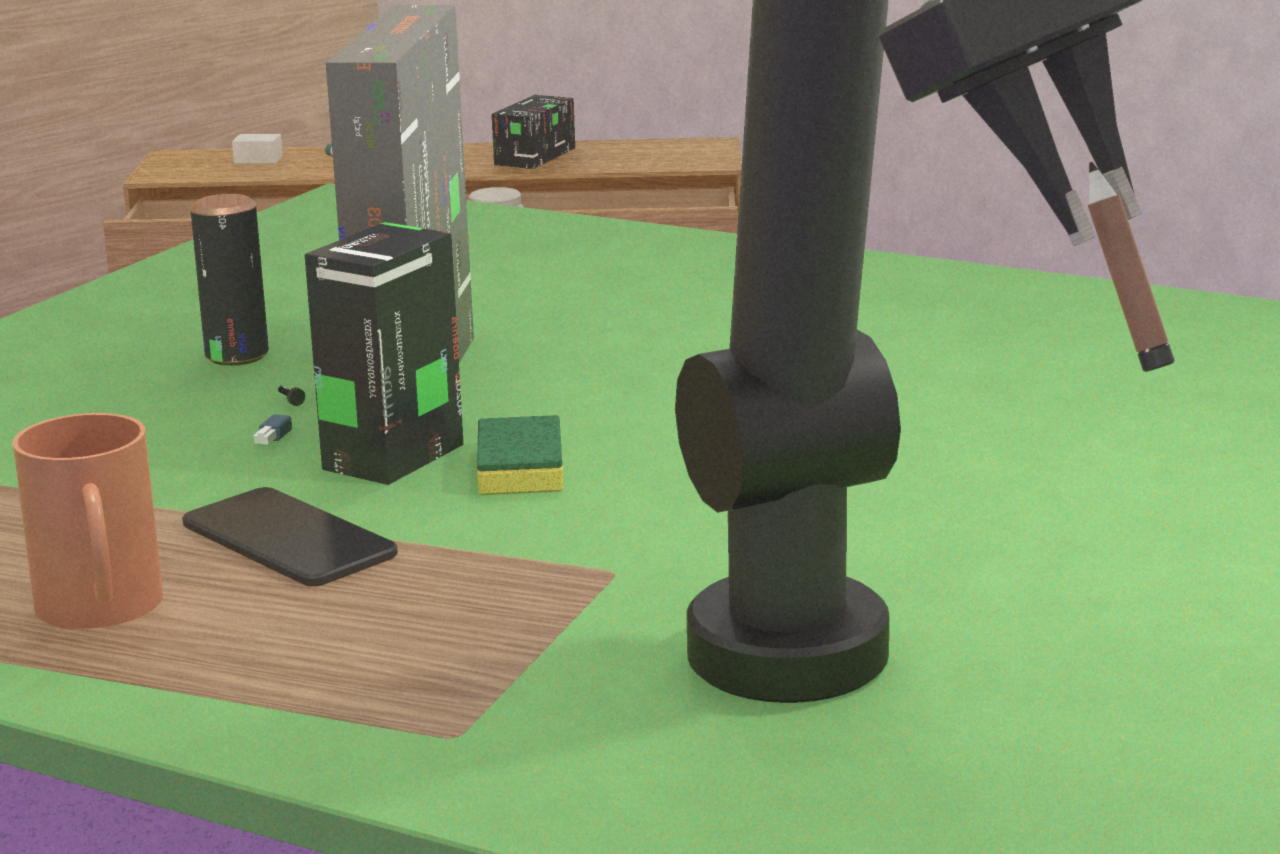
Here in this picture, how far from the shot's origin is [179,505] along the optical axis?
1692 mm

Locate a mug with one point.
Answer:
(88, 520)

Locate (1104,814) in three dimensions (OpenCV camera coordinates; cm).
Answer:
(24.4, 20.4, 125.7)

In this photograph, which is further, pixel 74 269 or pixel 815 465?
pixel 74 269

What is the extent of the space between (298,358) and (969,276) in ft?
1.99

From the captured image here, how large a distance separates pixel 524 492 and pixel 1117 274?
0.72m

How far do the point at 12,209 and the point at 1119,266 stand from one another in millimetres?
4060

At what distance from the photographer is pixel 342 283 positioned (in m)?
1.68

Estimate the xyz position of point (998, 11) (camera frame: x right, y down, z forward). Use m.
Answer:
(0.150, -0.174, 1.000)

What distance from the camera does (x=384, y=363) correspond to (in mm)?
1686

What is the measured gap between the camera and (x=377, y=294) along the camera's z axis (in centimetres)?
166.6

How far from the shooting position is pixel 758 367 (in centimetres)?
133.4

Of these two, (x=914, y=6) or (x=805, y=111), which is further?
(x=914, y=6)

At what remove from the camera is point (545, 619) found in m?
1.50

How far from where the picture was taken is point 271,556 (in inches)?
62.29

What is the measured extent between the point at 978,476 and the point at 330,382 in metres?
0.47

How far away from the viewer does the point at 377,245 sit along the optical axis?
1.70 meters

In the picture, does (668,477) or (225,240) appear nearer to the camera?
(668,477)

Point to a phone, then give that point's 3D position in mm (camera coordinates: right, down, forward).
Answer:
(290, 536), at (-236, 74, 1613)
